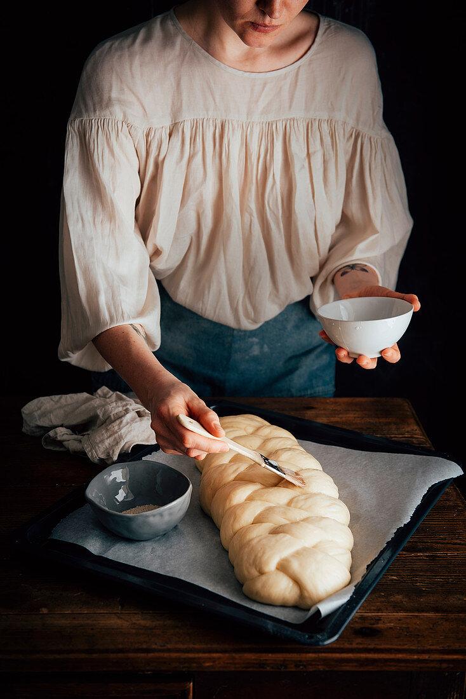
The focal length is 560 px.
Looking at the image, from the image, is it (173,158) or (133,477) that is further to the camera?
(173,158)

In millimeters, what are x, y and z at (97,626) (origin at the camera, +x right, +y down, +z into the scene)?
(-186, 380, 771)

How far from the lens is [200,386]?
65.9 inches

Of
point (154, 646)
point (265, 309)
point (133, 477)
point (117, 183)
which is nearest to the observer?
point (154, 646)

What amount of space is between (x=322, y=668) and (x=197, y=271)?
3.25 ft

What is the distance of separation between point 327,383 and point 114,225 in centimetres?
86

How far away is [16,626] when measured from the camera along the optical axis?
771 mm

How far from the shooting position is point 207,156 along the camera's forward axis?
4.52 ft

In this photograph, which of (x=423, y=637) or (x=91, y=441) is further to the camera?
(x=91, y=441)

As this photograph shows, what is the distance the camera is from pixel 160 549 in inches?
36.3

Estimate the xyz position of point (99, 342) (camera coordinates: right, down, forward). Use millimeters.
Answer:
(-294, -16, 1236)

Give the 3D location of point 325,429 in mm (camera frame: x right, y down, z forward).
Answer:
(213, 184, 1297)

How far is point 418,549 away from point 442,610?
0.14 m

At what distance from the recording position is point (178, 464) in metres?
1.20

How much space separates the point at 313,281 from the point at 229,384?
1.27 feet

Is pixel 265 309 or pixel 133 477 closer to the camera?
pixel 133 477

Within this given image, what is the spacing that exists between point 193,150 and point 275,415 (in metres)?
0.68

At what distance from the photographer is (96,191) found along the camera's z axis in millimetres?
1253

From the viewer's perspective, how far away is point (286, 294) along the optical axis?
151 cm

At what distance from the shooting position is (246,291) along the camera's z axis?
4.89ft

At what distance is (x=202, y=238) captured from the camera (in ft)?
4.69

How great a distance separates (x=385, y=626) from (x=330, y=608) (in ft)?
0.26

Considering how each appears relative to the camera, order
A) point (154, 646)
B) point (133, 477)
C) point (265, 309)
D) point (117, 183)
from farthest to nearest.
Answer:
point (265, 309) > point (117, 183) > point (133, 477) > point (154, 646)
